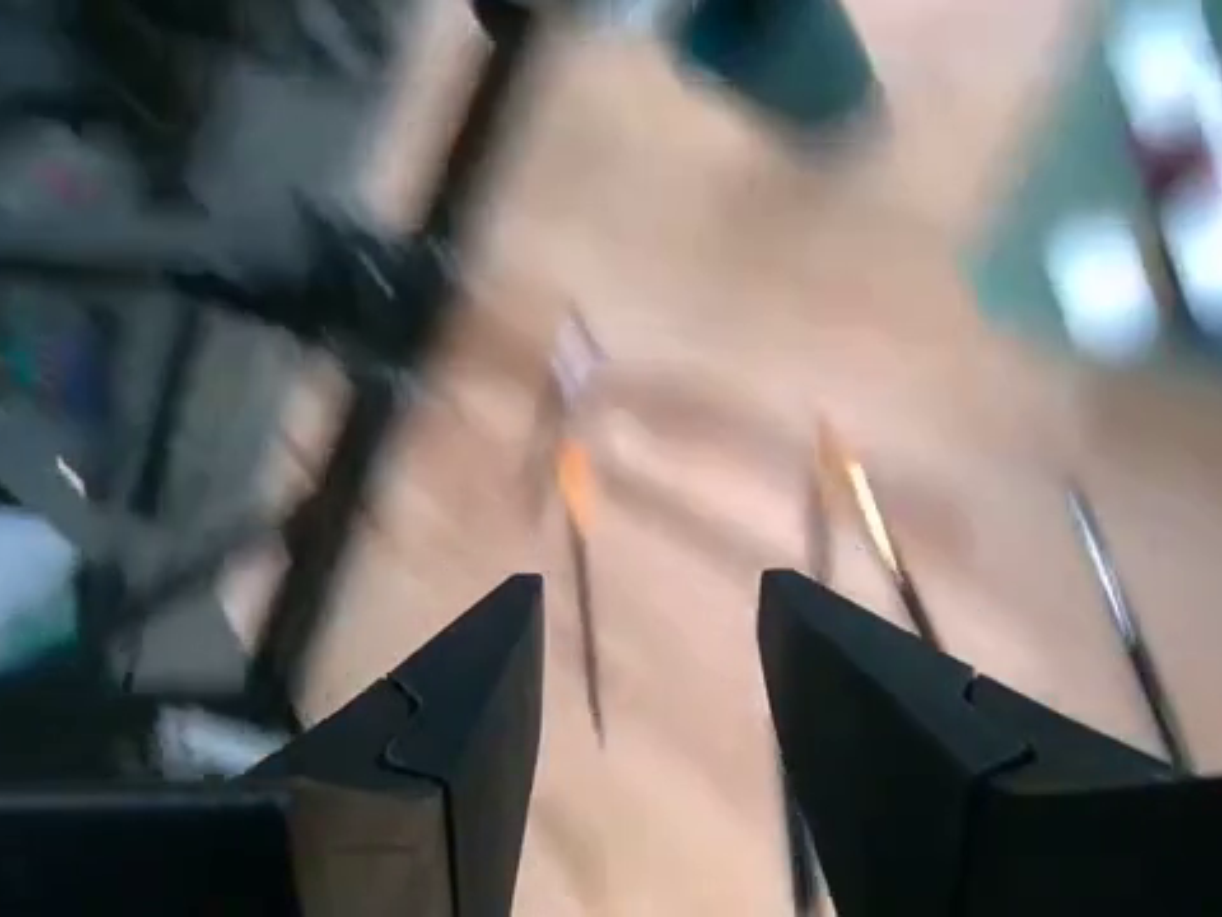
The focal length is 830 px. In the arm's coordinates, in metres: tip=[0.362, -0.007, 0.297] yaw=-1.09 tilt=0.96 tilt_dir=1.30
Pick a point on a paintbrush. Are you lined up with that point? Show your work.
Paintbrush: at (1116, 602)
Spot straight below the gripper: (1184, 635)
Offset right in the image ≈ -0.021 m
Offset up in the image ≈ 0.014 m
Image right, in the arm's axes = (cos(yaw), sin(yaw)) = (cos(-1.09), sin(-1.09)) = (0.462, -0.887)
Image up, in the arm's axes = (-sin(yaw), cos(yaw)) = (0.887, 0.462)
Move = offset right × image right + offset up × image up = -0.021 × (0.462, -0.887) + 0.014 × (0.887, 0.462) = (0.003, 0.025) m
New position = tip + move = (0.362, -0.007) + (0.003, 0.025) = (0.365, 0.018) m
Length of the move = √(0.003² + 0.025²) = 0.025 m
Lined up (within 0.02 m)? 0.025 ≥ 0.02, so no
